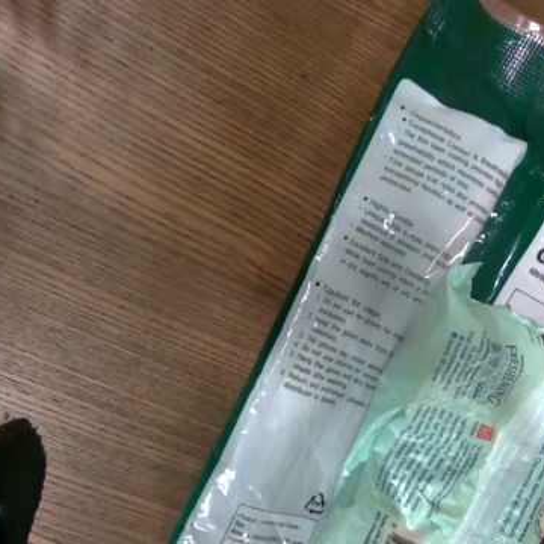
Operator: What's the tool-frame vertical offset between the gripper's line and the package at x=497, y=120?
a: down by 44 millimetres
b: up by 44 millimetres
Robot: b
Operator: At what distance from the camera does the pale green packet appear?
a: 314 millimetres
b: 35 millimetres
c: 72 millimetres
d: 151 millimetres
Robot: d
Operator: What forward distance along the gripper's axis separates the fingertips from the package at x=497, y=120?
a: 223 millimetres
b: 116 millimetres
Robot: b
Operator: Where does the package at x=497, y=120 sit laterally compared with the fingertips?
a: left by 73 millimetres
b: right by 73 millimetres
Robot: b
